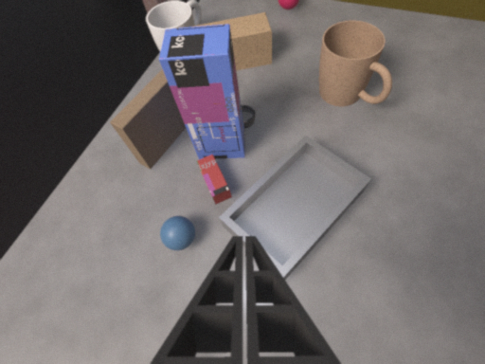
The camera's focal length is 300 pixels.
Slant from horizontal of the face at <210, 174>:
0 degrees
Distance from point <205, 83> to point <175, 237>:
0.162 meters
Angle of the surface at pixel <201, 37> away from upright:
90 degrees
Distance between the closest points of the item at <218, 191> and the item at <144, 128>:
0.061 meters
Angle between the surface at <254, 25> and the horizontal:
0 degrees
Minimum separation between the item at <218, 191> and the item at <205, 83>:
0.007 meters
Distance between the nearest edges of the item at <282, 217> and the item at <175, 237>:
0.030 meters
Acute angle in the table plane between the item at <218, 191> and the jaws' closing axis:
66 degrees
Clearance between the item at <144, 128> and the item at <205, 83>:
0.028 meters
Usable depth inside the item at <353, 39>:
0.079 meters
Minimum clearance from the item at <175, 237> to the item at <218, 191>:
0.038 meters
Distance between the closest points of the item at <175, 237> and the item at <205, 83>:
0.092 meters
